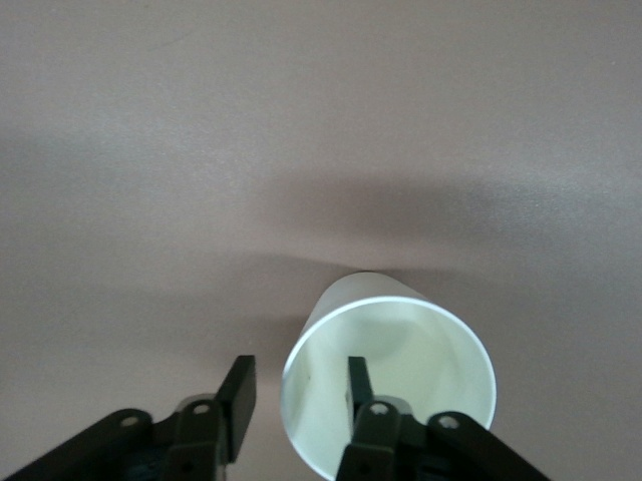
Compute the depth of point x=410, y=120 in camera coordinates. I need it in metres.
0.203 metres.

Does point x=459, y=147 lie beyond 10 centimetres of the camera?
Yes.

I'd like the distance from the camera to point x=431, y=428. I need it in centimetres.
10.9 centimetres.

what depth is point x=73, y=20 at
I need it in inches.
7.6 inches.

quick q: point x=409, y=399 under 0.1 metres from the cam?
No.

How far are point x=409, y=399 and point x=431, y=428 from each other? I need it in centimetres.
8.9 centimetres.

